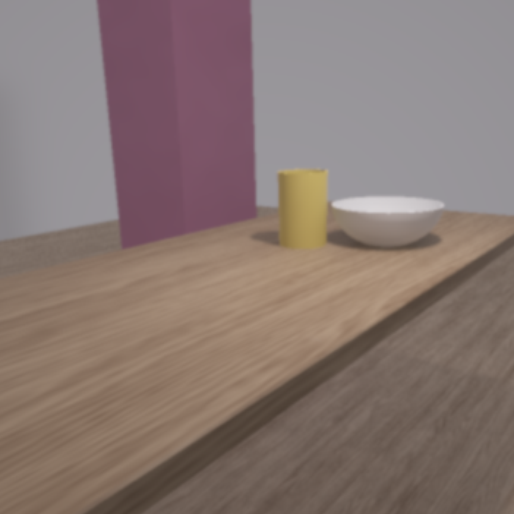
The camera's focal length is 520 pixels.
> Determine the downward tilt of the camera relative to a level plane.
14°
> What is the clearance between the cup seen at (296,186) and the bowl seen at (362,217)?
10 mm
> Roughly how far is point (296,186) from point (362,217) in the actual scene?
118 mm
